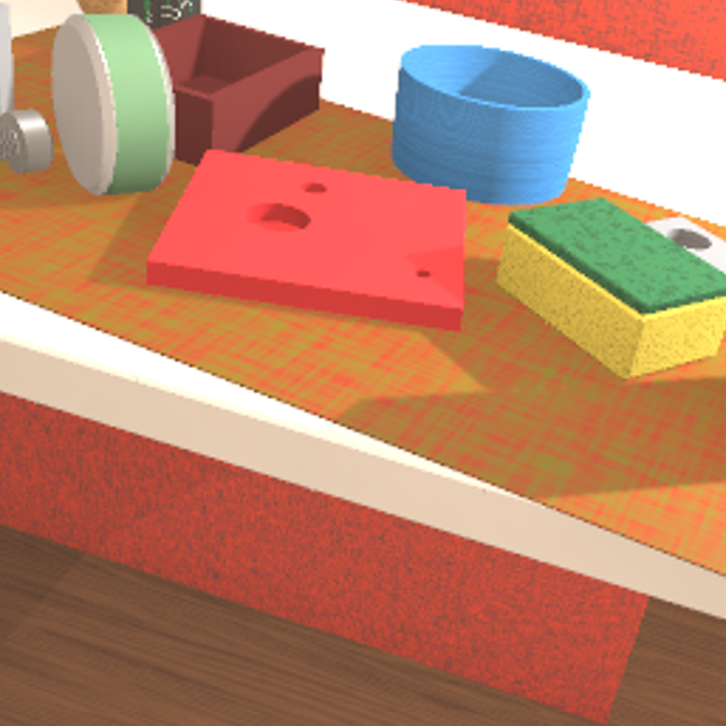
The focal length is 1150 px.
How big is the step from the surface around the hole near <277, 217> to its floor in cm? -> 1.0
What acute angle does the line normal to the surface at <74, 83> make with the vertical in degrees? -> 90
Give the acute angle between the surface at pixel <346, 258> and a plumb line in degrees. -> 90
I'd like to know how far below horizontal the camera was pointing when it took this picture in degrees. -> 31
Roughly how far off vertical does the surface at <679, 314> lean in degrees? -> 1
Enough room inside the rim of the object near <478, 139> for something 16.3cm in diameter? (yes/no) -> No.
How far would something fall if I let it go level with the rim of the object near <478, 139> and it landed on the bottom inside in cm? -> 5.1
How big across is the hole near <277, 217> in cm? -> 3.2
